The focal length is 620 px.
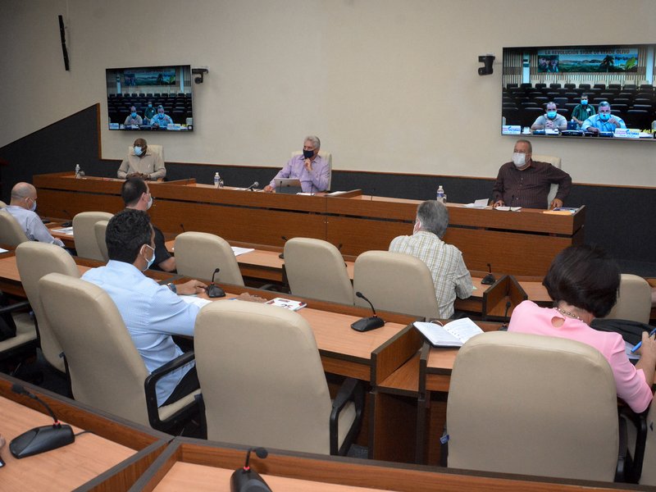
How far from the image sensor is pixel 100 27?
10289 mm

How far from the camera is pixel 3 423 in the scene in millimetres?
1881

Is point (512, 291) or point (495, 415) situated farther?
point (512, 291)

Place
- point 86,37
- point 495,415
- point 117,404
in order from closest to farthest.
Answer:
point 495,415 < point 117,404 < point 86,37

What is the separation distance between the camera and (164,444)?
1.56 meters

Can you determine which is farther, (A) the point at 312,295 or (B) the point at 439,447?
(A) the point at 312,295

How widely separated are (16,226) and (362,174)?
476cm

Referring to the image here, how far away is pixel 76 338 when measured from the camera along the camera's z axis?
8.09 ft

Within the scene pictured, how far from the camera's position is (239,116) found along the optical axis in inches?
363

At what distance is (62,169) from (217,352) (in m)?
10.2

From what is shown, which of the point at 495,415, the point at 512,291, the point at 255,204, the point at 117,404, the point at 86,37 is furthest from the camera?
the point at 86,37

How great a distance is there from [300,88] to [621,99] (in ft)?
13.5

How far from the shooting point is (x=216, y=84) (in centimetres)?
931

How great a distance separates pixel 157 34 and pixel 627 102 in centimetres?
689

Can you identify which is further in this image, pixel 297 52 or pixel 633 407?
pixel 297 52

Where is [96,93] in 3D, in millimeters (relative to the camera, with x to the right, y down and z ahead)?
(-3970, -2621, 10578)

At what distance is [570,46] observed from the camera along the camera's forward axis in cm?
684

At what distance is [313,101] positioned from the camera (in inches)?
339

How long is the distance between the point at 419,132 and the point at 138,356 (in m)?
6.12

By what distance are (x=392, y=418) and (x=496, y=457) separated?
0.67 metres

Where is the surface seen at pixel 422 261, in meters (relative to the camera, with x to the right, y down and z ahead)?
(0.49, 0.08, 3.19)

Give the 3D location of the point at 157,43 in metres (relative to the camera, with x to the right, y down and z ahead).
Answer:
(-2.70, -3.20, 9.76)

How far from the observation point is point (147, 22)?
9.80m
